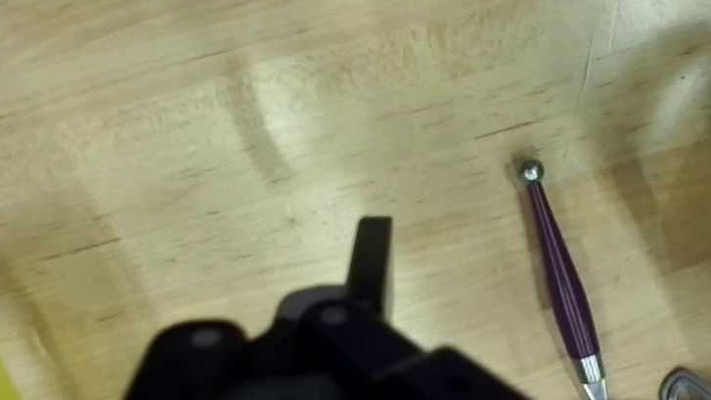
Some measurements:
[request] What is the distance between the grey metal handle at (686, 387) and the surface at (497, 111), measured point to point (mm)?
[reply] 144 mm
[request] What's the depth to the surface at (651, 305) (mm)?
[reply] Maybe 295 mm.
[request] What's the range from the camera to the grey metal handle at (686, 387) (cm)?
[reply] Approximately 29.4 cm.
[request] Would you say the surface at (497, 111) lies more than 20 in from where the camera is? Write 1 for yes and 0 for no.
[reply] 0
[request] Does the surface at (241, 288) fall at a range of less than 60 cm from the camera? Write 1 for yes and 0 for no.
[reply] 1
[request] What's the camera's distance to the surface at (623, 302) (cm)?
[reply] Estimated at 29.6 cm.
